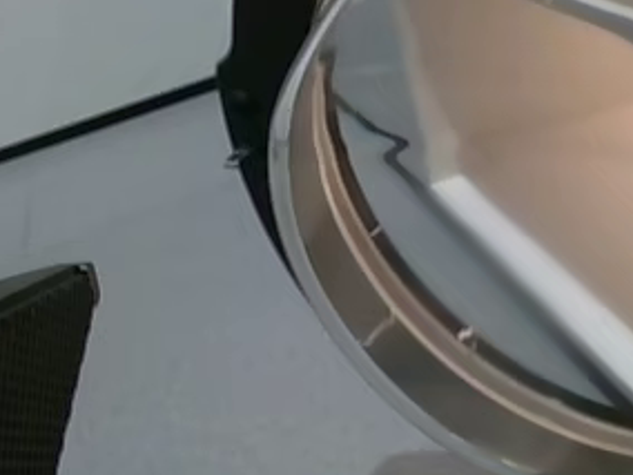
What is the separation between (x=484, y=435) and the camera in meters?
0.35

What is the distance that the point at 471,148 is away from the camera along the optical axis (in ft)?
1.05

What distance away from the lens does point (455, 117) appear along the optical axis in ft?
1.04

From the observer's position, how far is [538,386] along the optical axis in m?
0.34

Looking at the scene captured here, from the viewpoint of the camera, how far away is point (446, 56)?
0.992 feet

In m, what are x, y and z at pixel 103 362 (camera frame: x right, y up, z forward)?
(-0.267, -0.157, 1.129)

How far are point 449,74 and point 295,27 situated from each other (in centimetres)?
9.3

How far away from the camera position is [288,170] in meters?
0.34

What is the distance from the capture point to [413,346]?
363 millimetres

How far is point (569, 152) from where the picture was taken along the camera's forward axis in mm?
296

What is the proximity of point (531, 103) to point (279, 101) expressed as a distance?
0.09 metres

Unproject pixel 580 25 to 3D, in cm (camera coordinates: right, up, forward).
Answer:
(8.2, 6.6, 26.7)

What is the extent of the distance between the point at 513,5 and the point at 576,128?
47 mm

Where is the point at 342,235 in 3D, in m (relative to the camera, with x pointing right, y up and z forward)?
(0.011, 0.001, 0.372)

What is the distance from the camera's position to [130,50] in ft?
5.50
